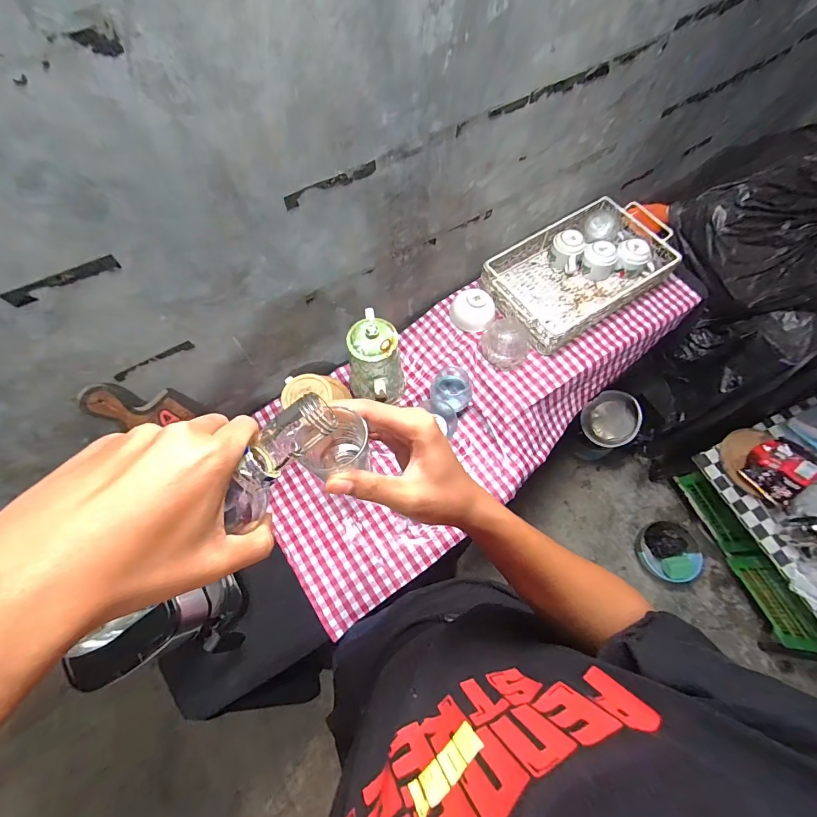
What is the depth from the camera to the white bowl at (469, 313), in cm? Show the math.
Opposite edges: (449, 310), (496, 310)
Actual span parallel to the image plane ≈ 11.3 cm
Span in pixels = 496 − 449 = 47 px
Focal length ≈ 380 px
Depth = focal length × actual span / span in pixels = 380 × 11.3 / 47 = 91.4 cm
